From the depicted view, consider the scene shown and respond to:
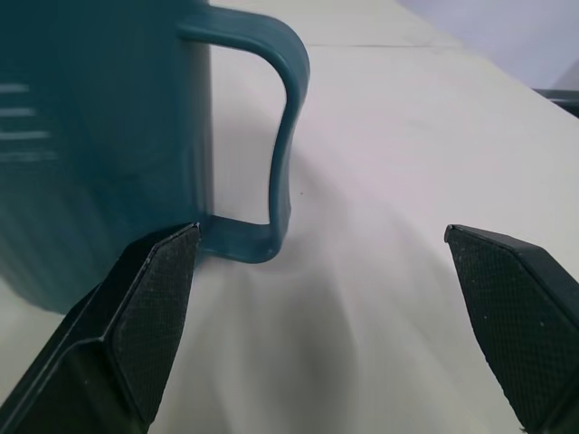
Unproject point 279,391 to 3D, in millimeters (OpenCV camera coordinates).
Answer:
(-2, 52, 106)

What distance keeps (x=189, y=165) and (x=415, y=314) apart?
95mm

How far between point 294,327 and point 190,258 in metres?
0.048

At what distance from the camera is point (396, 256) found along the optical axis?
14.9cm

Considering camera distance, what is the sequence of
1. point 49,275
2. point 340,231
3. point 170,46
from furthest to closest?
point 340,231, point 49,275, point 170,46

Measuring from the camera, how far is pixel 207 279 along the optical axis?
5.11 inches

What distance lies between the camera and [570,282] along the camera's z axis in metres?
0.065

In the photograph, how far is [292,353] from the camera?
0.115 meters

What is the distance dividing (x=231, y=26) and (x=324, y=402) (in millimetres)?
103

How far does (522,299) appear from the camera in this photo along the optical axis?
0.068m

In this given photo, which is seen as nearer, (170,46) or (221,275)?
(170,46)

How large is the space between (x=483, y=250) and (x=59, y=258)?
0.357 feet

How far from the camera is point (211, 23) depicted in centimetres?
7.4

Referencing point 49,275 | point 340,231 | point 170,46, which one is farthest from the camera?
point 340,231

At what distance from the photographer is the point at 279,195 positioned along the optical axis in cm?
10.4

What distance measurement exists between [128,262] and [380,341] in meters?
0.088

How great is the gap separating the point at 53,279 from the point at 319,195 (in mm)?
111

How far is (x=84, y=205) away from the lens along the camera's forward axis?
0.084 meters

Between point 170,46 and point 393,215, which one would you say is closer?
point 170,46

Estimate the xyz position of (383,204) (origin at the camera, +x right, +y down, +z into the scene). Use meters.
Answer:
(0.047, -0.006, 0.171)

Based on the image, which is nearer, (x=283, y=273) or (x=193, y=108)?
(x=193, y=108)

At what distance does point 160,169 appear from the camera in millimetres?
84

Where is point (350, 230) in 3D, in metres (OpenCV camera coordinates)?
(0.029, 0.006, 0.157)
